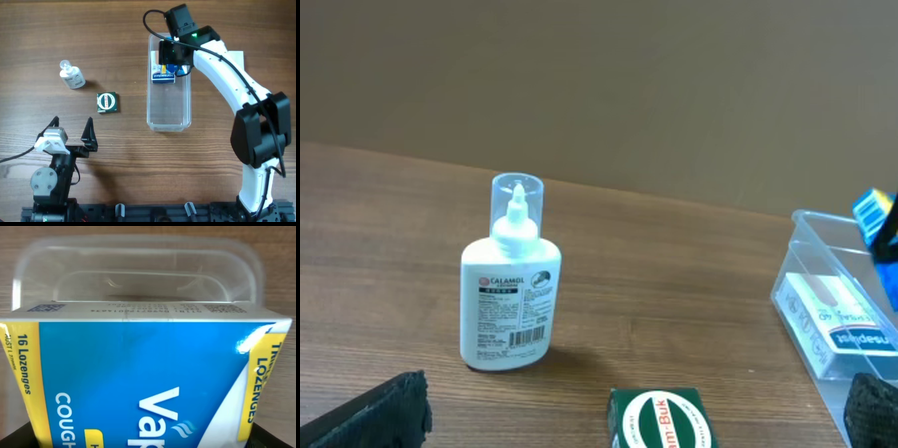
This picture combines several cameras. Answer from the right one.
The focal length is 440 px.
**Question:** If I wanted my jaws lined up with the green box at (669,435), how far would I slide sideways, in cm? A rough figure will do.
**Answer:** Approximately 2 cm to the right.

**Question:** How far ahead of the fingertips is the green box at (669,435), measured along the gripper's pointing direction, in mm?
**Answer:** 113 mm.

